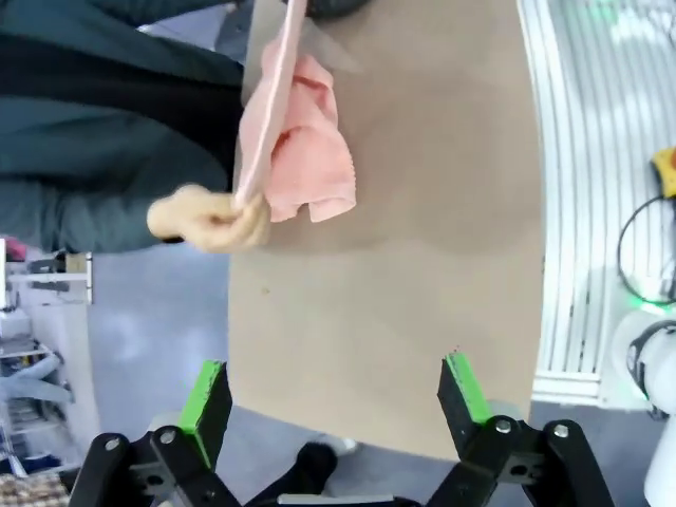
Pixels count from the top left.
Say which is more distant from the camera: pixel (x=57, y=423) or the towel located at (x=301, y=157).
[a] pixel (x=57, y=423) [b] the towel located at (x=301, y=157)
a
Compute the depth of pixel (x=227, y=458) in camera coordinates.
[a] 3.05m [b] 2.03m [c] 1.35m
b
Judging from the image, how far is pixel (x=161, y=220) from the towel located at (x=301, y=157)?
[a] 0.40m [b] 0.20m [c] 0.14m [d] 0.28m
d
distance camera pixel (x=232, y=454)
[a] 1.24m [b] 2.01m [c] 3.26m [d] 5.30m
b
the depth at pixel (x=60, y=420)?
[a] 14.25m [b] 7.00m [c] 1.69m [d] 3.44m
d
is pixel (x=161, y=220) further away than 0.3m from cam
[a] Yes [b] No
a
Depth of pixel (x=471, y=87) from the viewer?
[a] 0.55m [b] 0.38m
a
